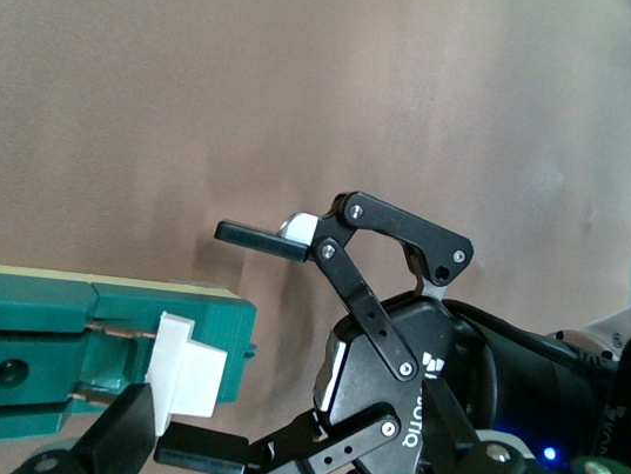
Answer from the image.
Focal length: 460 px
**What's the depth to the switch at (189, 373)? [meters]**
It's 0.152 m away.

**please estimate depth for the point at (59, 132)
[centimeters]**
15.9 cm.

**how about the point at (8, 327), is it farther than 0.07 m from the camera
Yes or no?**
yes

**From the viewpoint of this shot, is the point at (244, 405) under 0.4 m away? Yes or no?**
yes

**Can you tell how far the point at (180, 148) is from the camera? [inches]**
Maybe 7.4 in.

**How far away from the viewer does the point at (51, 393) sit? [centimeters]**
I'd say 12.6 cm.

